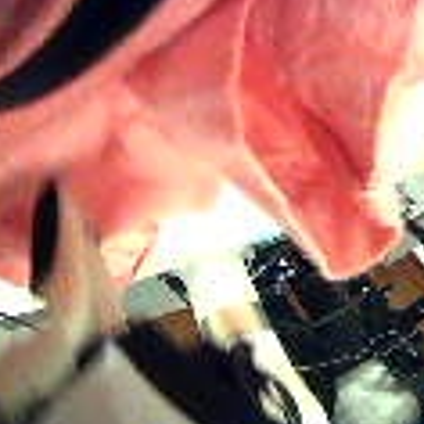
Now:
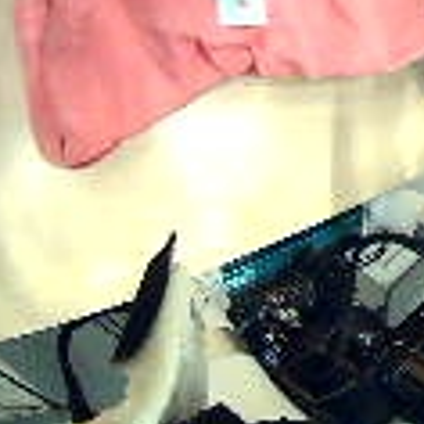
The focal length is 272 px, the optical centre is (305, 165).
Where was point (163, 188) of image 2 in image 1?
[203, 191]
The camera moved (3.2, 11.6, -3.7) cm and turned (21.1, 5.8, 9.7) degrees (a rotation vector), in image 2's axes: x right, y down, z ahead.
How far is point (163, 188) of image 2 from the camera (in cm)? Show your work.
Match in image 1: (203, 191)
Lens distortion: too large to triangulate
Depth ≈ 26.7 cm
